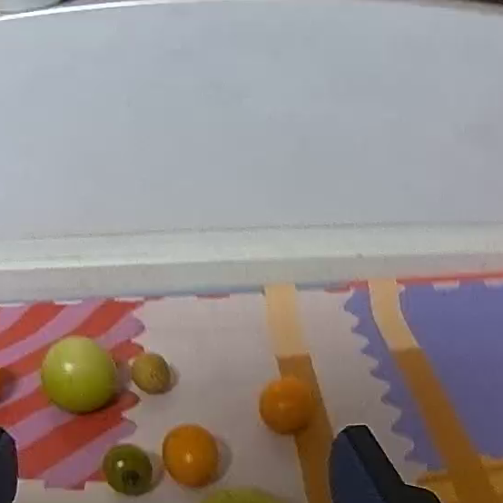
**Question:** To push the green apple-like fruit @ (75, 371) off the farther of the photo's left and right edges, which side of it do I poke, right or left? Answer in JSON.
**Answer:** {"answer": "left"}

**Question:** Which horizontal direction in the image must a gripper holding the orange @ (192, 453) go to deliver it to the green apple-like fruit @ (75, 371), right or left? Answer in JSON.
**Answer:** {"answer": "left"}

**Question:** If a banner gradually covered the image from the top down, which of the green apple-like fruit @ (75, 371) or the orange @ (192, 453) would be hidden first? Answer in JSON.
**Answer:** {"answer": "the green apple-like fruit"}

